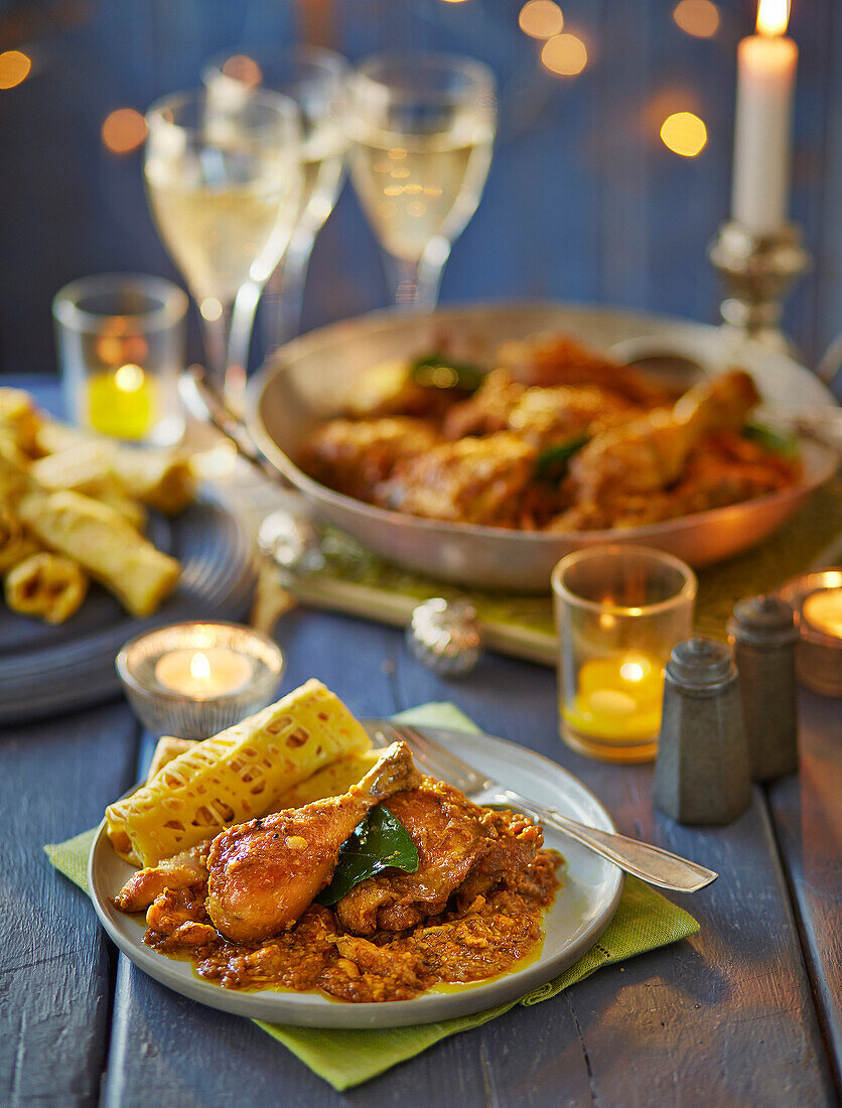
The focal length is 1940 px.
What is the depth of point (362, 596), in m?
1.14
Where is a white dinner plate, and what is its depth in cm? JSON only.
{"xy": [553, 959], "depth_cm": 80.2}
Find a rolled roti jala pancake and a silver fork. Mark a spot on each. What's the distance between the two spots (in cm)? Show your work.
Rolled roti jala pancake: at (234, 776), depth ≈ 87.3 cm
Silver fork: at (550, 817), depth ≈ 88.0 cm
Gap in the image plane ≈ 14.4 cm
Depth gap = 88.0 − 87.3 = 0.7 cm
Distance = √(gap in the image plane² + depth gap²) = √(14.4² + 0.7²) = 14.4 cm
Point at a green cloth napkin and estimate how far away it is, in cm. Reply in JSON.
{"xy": [399, 1045], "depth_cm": 78.5}
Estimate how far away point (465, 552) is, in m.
1.08
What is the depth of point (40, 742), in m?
1.01
